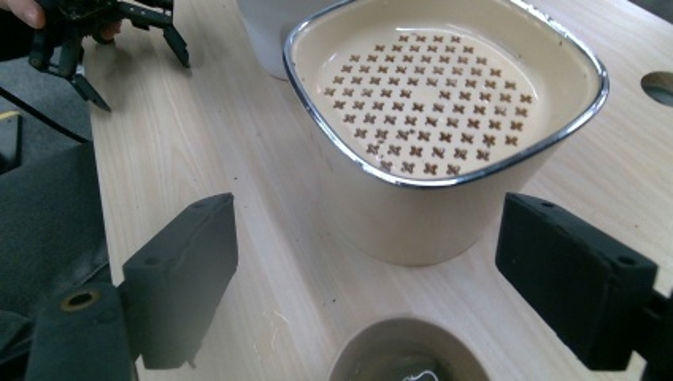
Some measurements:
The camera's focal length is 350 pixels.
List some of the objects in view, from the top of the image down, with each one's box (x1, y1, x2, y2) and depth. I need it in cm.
1. beige perforated container: [284, 0, 608, 265]; 19.2 cm
2. dark office chair: [0, 143, 111, 360]; 38.4 cm
3. beige bowl: [329, 318, 489, 381]; 18.1 cm

